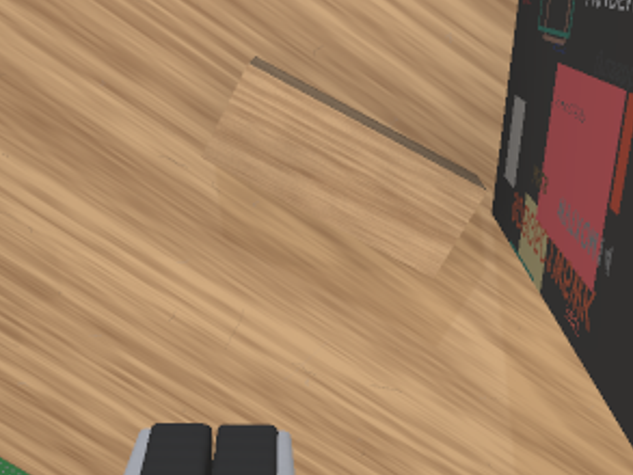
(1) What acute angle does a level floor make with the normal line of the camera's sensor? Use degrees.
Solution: 72 deg
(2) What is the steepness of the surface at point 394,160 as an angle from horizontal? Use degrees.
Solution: 0 deg
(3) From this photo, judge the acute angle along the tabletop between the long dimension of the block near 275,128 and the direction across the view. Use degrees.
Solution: 28 deg
